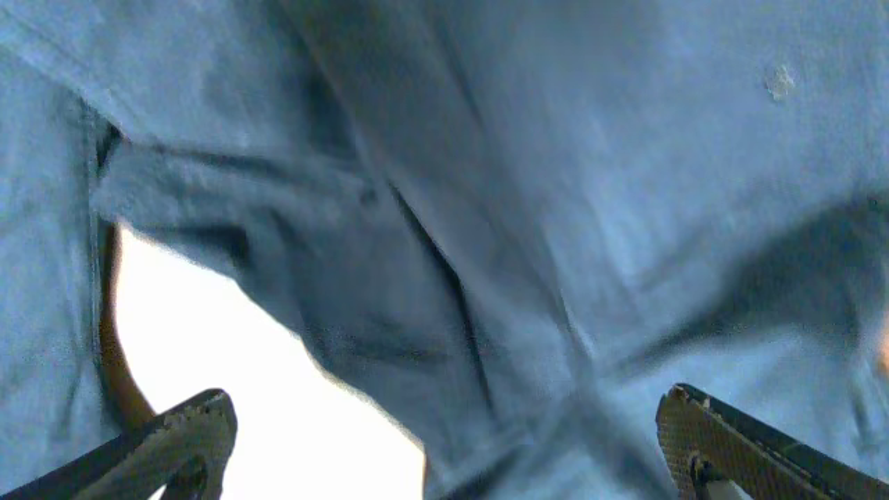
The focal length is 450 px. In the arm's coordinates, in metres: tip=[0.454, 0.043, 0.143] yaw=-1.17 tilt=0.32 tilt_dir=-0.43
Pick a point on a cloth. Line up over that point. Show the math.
Cloth: pixel (535, 195)
Going straight down, the gripper lands at: (378, 246)
Offset right in the picture ≈ 0.086 m
Offset up in the picture ≈ 0.026 m
Picture right, in the arm's axes = (cos(yaw), sin(yaw)) = (cos(-1.17), sin(-1.17)) = (0.390, -0.921)
Picture up, in the arm's axes = (-sin(yaw), cos(yaw)) = (0.921, 0.390)
Move = offset right * picture right + offset up * picture up = 0.086 * (0.390, -0.921) + 0.026 * (0.921, 0.390) = (0.057, -0.069) m
Goal = tip + move = (0.454, 0.043) + (0.057, -0.069) = (0.511, -0.026) m
Length of the move = sqrt(0.057^2 + (-0.069)^2) = 0.089 m
Lined up before moving (within 0.02 m)? 0.089 >= 0.02, so no
